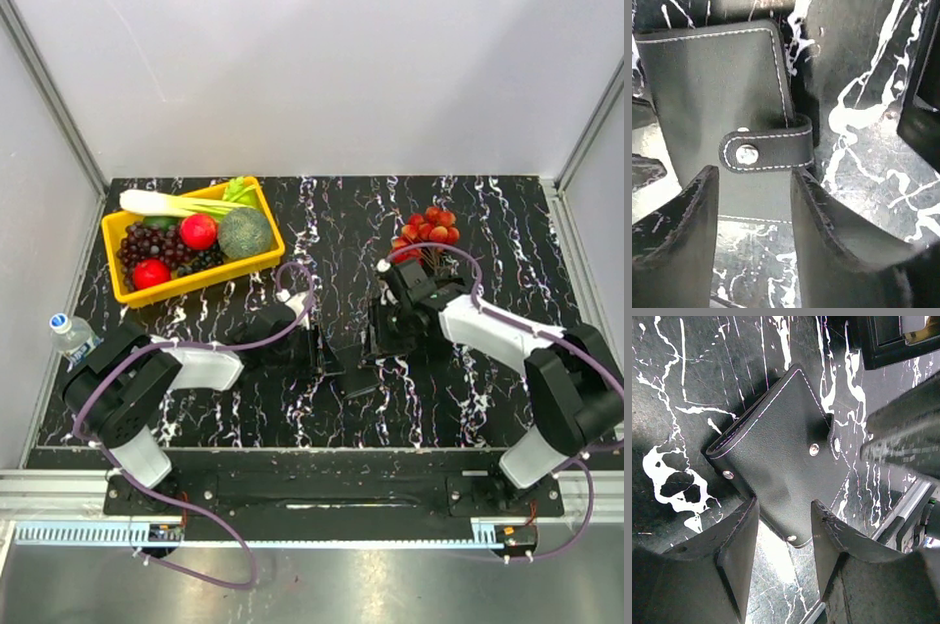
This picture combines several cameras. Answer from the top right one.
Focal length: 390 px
### Say the depth of point (x=746, y=286). Use centimetres.
approx. 27.0 cm

### Distance of point (x=744, y=200) from the lens, in centimetres?
approx. 19.9 cm

### Which is the far one, point (x=939, y=26) or point (x=680, y=9)?
point (x=680, y=9)

